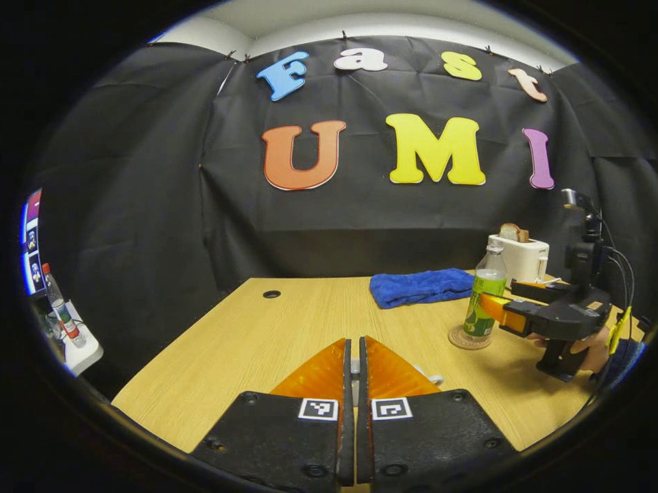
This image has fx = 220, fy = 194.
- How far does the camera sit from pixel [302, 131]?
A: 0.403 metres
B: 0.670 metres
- B
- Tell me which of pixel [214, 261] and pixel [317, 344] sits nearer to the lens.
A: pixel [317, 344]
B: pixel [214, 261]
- A
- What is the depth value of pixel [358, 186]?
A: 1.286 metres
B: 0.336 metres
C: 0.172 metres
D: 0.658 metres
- D
